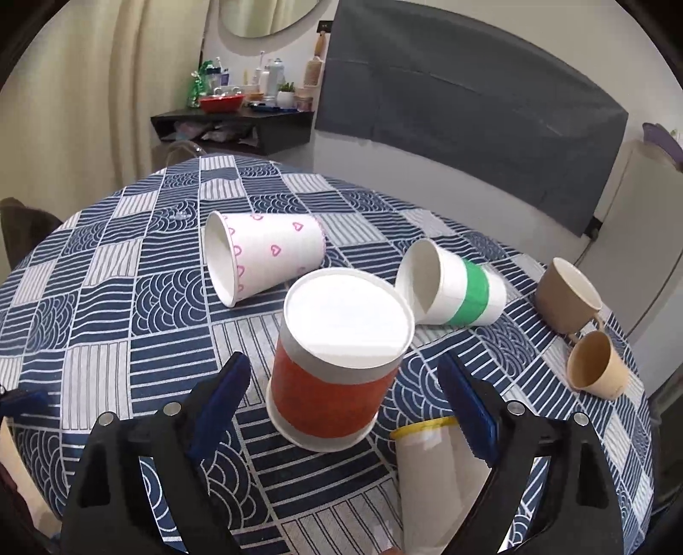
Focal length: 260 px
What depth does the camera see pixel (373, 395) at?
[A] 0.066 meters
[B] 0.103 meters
B
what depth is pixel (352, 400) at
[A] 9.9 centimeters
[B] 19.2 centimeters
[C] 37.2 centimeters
A
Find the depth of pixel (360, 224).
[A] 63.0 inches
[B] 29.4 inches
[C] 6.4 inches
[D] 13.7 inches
D
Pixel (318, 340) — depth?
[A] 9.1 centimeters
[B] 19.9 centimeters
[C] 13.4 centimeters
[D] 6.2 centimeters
A
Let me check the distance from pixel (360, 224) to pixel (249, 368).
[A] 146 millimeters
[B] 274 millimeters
B
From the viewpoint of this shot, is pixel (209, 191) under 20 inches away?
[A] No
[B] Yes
B
